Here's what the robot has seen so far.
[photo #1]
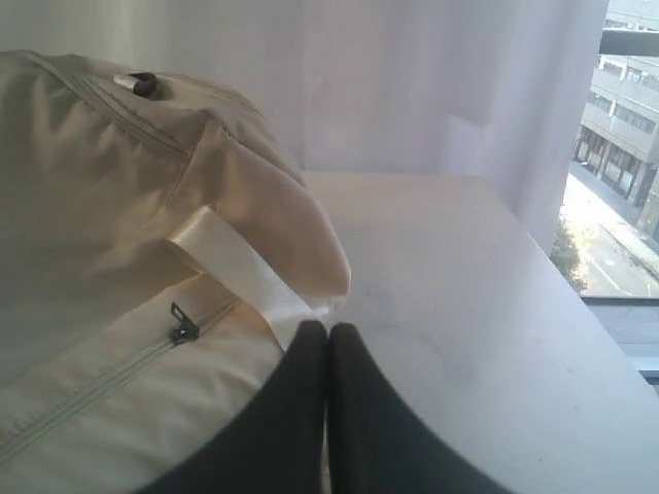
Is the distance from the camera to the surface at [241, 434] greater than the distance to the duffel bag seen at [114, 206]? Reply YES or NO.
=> NO
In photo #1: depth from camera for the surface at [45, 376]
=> About 10.4 inches from the camera.
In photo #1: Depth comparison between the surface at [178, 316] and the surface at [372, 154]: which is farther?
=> The surface at [372, 154] is the more distant one.
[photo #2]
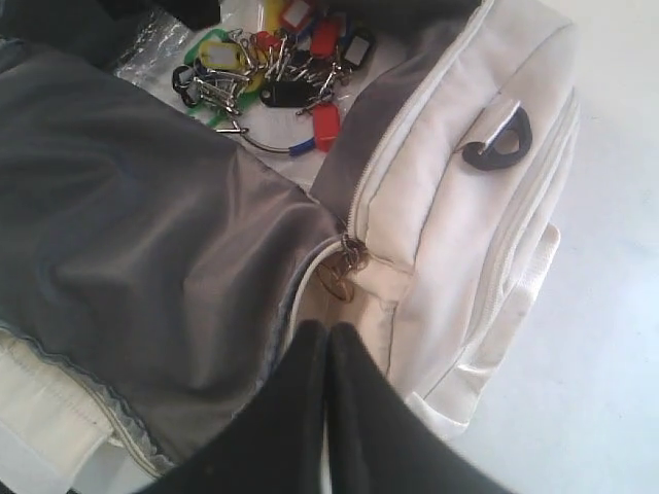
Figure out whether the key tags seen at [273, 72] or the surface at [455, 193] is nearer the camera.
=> The surface at [455, 193], by the look of it.
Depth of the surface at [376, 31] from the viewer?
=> It's roughly 17.7 inches from the lens.
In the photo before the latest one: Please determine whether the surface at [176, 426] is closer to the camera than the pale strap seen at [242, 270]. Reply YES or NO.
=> YES
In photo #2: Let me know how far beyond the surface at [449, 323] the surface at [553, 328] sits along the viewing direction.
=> by 6.3 inches
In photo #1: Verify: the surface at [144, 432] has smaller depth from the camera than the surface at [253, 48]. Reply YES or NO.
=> YES
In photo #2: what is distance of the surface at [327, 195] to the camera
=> 12.9 inches from the camera.
